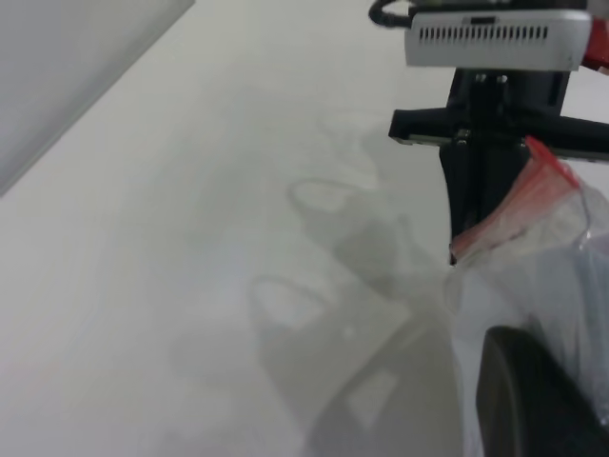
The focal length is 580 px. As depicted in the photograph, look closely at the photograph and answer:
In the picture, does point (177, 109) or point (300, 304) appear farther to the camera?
point (177, 109)

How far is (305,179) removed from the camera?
46.6 centimetres

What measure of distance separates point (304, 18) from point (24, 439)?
537mm

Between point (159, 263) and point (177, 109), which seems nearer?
point (159, 263)

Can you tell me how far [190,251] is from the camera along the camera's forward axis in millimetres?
387

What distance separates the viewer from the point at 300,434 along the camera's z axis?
31.5cm

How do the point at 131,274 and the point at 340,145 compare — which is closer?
the point at 131,274

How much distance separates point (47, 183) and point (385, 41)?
426mm

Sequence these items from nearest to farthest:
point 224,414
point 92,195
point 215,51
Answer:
point 224,414, point 92,195, point 215,51

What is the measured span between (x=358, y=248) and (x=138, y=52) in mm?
342

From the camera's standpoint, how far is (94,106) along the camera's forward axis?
504 millimetres

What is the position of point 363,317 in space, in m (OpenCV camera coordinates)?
(0.035, 0.054, 0.382)

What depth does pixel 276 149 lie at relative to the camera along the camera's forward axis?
19.20 inches

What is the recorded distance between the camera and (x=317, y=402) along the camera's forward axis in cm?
33.1

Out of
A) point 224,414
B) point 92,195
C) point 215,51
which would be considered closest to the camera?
point 224,414

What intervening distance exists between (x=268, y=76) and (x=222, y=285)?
270 millimetres

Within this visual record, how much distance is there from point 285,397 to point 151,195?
0.179m

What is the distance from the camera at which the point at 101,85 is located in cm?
56.6

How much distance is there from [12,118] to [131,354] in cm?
26.4

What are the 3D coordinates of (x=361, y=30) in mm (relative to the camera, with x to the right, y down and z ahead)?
(58, -238, 682)

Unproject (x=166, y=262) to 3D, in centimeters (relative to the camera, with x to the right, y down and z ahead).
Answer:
(-9.3, 1.7, 37.6)

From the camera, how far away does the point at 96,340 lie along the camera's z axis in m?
0.326

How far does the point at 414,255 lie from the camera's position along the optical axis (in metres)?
0.431
